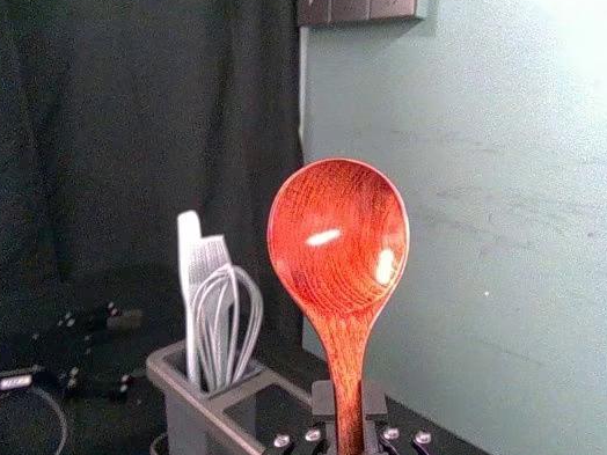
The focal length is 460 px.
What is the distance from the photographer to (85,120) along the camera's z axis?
773 millimetres

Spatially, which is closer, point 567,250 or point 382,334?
point 567,250

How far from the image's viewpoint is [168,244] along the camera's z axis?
0.924 metres

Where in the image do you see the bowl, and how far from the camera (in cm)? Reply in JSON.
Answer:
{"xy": [338, 236], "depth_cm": 16.8}

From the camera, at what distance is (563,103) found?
0.618 meters

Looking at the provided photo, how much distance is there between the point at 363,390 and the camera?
0.144 meters

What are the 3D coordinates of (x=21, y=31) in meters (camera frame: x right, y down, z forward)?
(-0.422, -0.294, 0.686)

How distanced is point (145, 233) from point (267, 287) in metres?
0.293

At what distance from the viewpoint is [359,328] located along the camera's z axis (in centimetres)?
15.4

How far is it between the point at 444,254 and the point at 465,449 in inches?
14.89

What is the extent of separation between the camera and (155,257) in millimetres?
917

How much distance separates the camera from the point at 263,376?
0.321 metres

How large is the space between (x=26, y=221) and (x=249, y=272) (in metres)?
0.445

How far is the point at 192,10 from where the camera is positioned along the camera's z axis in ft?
2.635

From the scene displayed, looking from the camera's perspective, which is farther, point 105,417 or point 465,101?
point 465,101

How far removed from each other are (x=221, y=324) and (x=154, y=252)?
62.3 cm

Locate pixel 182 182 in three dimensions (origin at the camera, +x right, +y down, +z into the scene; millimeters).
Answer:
(-236, -88, 895)

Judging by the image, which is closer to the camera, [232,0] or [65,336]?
[65,336]
